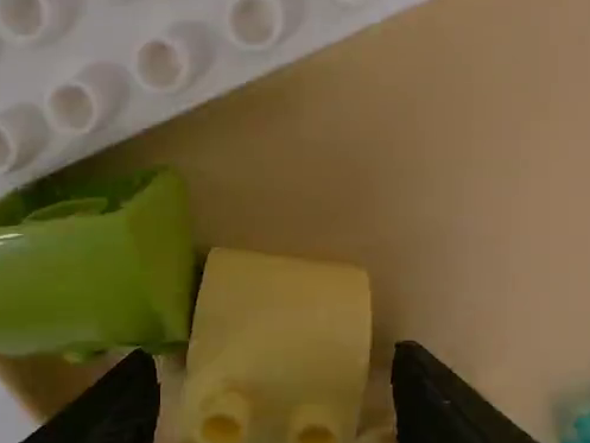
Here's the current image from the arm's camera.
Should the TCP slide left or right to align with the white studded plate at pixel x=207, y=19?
left
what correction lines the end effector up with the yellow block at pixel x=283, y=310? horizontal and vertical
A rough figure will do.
0 cm right, 2 cm up
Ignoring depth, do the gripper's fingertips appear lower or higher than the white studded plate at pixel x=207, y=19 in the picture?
lower
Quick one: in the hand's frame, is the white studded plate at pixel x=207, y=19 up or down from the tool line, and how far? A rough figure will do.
7 cm up
